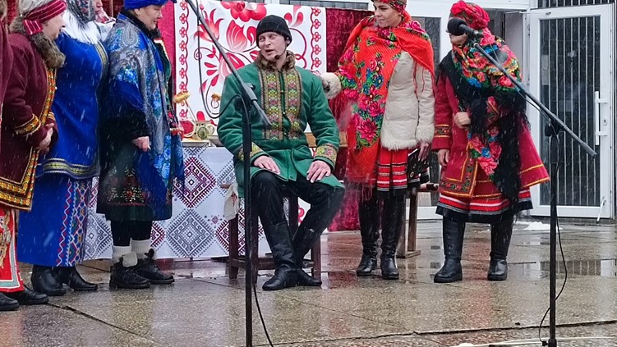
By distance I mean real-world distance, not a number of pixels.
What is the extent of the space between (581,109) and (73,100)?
298 inches

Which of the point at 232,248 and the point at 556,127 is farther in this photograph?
the point at 232,248

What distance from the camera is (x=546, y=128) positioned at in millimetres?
5398

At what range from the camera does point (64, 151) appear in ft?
22.1

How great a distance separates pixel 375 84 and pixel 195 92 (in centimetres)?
242

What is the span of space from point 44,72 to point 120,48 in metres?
0.77

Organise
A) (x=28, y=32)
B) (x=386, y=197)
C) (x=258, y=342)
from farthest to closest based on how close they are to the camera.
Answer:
1. (x=386, y=197)
2. (x=28, y=32)
3. (x=258, y=342)

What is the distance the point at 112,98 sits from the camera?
6993 millimetres

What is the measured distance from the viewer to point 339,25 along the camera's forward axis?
10306 millimetres

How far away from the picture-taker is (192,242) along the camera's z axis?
8041mm

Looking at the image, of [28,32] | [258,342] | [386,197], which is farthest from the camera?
[386,197]

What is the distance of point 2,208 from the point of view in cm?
609

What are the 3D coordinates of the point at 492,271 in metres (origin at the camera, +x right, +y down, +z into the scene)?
(1.15, 0.61, 7.71)

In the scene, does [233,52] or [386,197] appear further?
[233,52]

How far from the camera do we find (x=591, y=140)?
13.2 meters

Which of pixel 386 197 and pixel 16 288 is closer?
pixel 16 288

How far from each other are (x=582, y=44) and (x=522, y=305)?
22.8 feet

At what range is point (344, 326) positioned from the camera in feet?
19.0

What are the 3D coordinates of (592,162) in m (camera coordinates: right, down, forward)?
(2.98, -0.11, 12.88)

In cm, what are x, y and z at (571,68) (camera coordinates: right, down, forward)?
(281, -112, 1310)

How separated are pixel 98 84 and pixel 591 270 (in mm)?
3652

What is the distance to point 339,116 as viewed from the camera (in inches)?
318

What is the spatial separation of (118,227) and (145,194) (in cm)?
34
